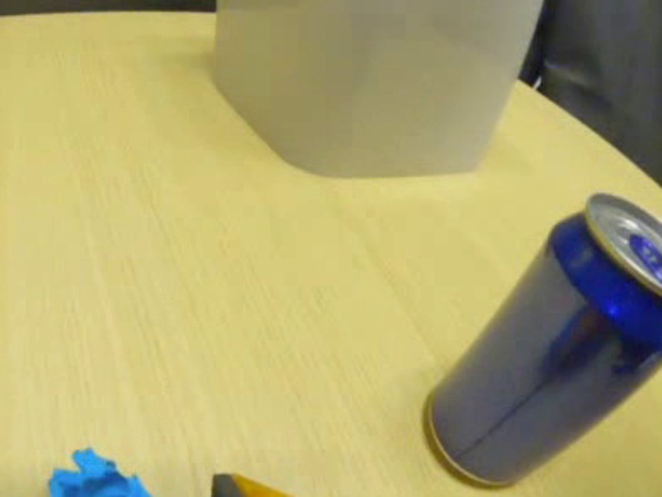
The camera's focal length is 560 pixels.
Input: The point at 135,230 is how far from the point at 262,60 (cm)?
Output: 20 centimetres
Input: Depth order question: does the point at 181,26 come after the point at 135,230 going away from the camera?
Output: yes
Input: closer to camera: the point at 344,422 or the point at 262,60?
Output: the point at 344,422
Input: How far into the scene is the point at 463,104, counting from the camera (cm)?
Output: 42 centimetres
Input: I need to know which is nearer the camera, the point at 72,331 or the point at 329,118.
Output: the point at 72,331
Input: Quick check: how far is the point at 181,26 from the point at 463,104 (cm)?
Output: 43 centimetres
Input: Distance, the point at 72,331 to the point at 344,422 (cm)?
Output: 13 centimetres
